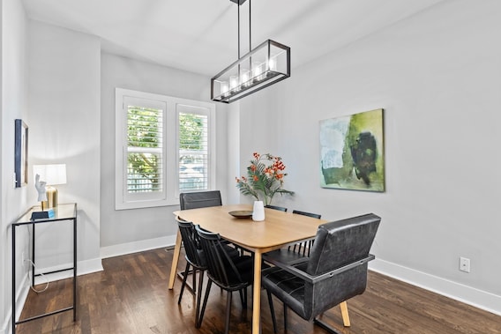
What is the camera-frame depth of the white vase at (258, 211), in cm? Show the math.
Opposite edges: (258, 200), (258, 221)
True size across the view: about 20.1 cm
Size in pixels = 221 - 200 = 21 px
Focal length: about 270 px
Depth = focal length * true size / size in pixels = 270 * 20.1 / 21 = 258.4 cm
